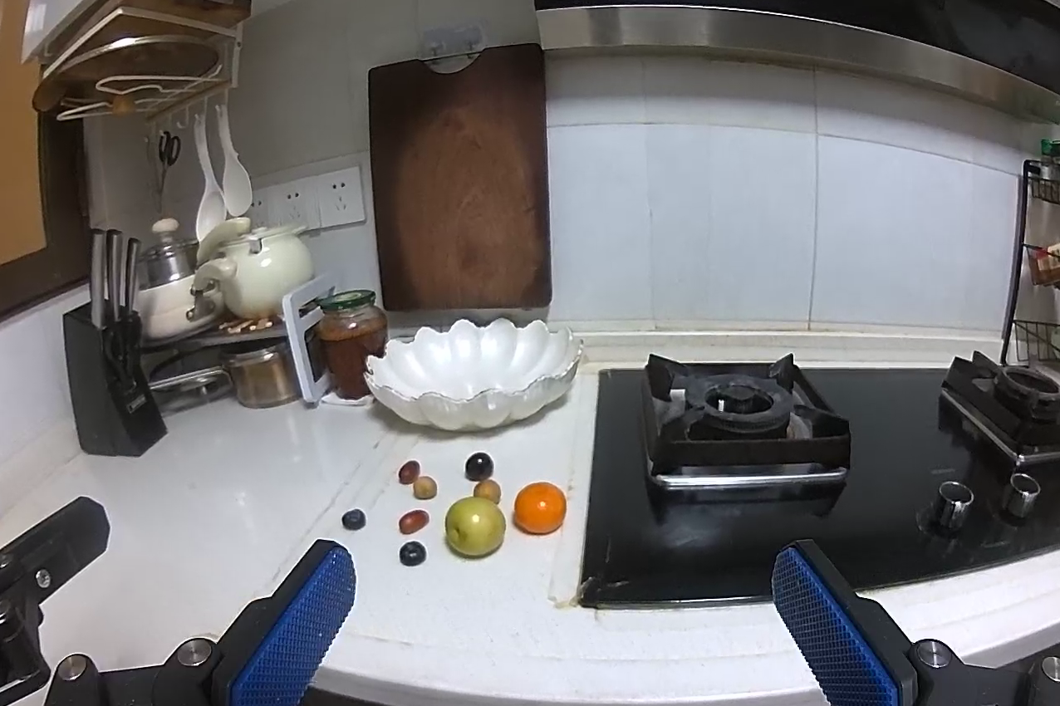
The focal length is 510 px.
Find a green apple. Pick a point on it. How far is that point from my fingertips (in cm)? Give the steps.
Where the fingertips would meet: at (568, 530), depth ≈ 12.9 cm
Green apple: at (475, 525), depth ≈ 38.4 cm
Forward = object depth - fingertip depth = 38.4 - 12.9 = 25.5 cm
Right of the fingertips ≈ -7.0 cm
Down from the fingertips ≈ 6.9 cm
Distance = sqrt(forward^2 + right^2 + down^2) = sqrt(25.5^2 + (-7.0)^2 + 6.9^2) = 27.3 cm
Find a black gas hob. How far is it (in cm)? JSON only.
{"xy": [655, 547], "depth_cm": 39.3}
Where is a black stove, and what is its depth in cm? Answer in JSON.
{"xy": [900, 447], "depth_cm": 49.5}
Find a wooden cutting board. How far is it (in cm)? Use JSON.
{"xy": [457, 143], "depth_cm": 66.4}
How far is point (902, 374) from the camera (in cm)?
68.1
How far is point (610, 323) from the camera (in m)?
0.79
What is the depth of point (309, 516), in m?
0.45
